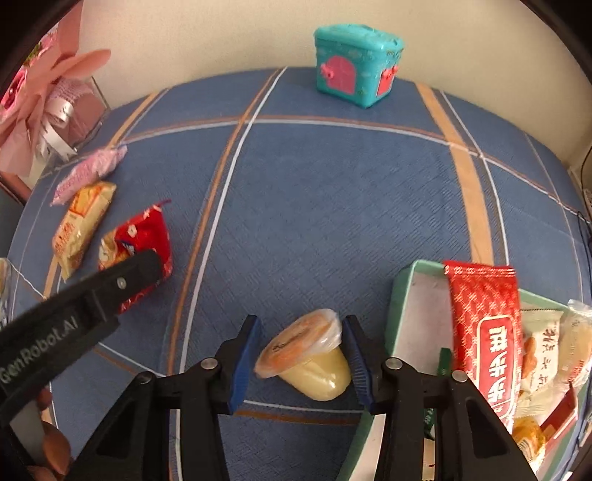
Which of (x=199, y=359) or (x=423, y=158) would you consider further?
(x=423, y=158)

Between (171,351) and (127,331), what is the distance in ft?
0.149

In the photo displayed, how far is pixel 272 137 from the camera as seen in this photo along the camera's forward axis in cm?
17.4

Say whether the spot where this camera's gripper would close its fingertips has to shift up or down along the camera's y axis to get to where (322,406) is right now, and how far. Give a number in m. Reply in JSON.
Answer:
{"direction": "down", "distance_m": 0.045}

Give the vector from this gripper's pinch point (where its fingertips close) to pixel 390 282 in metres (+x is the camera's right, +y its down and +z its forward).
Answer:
(0.054, -0.023, 0.002)

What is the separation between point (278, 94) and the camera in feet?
0.668

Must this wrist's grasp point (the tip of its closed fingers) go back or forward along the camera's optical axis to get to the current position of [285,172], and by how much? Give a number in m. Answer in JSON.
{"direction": "forward", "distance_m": 0.031}

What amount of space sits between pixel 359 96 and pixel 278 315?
21.9cm

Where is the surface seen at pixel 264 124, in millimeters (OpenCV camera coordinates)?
(-33, -125, 182)

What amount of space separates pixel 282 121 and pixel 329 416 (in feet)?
0.764

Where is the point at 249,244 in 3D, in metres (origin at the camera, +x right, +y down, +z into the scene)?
(-0.032, -0.010, 0.143)

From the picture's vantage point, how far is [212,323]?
5.02 inches

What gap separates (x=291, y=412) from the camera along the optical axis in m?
0.109

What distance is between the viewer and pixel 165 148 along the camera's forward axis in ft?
0.599

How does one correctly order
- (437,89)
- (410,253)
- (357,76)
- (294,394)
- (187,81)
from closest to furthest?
(294,394) → (410,253) → (357,76) → (437,89) → (187,81)

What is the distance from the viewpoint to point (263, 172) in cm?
16.1

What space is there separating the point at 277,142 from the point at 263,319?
0.140m

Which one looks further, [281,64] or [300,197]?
[281,64]

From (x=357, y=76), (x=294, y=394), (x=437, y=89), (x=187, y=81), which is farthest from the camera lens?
(x=187, y=81)

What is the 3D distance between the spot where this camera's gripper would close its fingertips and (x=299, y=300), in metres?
0.013

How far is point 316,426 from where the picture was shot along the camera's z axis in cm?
10.5

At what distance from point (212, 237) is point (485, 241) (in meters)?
0.206

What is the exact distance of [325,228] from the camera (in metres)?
0.144

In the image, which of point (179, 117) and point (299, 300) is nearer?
point (299, 300)

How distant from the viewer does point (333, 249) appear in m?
0.139

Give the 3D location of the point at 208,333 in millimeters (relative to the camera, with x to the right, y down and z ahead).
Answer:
(-56, 44, 126)

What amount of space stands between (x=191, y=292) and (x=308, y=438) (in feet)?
0.380
